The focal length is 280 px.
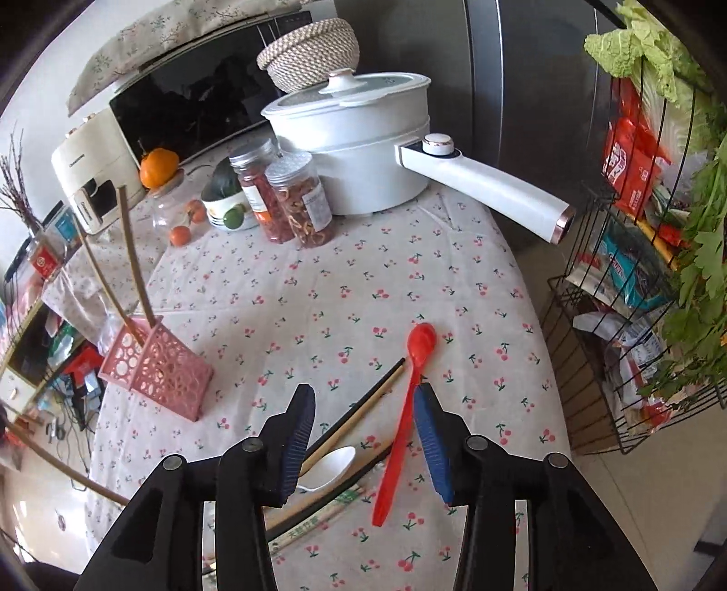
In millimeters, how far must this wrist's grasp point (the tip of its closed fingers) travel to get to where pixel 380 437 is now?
108

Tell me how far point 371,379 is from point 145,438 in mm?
290

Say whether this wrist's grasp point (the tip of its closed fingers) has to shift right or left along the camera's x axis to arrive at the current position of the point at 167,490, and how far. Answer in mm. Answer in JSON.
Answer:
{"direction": "left", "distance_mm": 55}

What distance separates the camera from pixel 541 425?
7.43 inches

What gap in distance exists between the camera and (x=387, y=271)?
0.32 metres

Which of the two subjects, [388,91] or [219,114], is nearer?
[388,91]

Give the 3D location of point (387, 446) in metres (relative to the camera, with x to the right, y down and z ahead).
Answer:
(0.018, 0.102, 0.210)

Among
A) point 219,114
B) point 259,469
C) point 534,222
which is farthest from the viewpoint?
point 219,114

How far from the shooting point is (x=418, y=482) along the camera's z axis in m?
0.19

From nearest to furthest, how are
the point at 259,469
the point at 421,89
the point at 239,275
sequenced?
the point at 259,469 < the point at 421,89 < the point at 239,275

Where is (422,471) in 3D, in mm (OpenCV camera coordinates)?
(45, 119, 195)

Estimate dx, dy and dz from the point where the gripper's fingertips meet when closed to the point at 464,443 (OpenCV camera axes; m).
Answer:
(0.029, 0.001, -0.052)

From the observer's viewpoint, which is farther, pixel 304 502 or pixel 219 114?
pixel 219 114

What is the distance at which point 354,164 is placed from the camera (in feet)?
0.98

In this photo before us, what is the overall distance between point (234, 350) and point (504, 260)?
1.084 feet

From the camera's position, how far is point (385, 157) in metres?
0.30

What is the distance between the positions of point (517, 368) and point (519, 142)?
0.44 metres

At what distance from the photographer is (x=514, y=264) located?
297 mm

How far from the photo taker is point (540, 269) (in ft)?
2.11

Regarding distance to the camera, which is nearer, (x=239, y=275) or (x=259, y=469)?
(x=259, y=469)

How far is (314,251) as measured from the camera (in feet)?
1.18

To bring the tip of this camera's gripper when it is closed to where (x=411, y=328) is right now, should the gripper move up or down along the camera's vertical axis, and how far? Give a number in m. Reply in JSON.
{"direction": "up", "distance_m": 0.029}

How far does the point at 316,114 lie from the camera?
0.793 feet

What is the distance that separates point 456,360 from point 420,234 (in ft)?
0.58

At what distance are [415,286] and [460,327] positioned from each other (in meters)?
0.07

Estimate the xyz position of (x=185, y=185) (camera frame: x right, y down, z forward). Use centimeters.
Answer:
(-32.8, -24.5, 38.7)

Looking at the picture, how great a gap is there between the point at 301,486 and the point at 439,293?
23.1 centimetres
